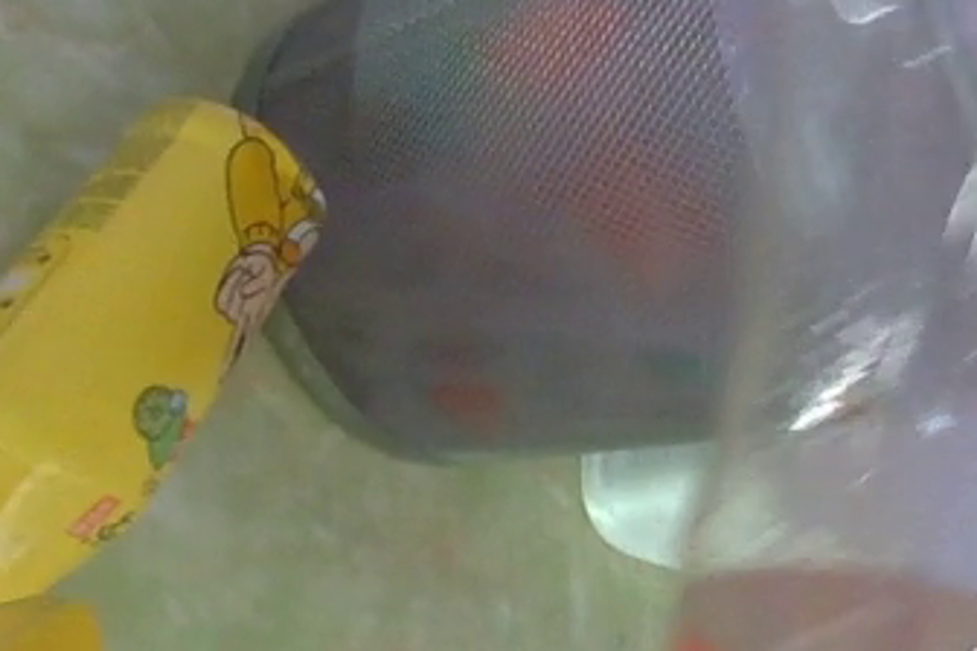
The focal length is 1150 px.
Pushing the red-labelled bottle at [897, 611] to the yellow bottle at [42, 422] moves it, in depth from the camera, farther
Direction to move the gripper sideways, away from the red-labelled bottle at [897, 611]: left.
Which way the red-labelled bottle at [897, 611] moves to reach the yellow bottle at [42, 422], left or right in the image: left.
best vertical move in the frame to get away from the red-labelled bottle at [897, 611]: up
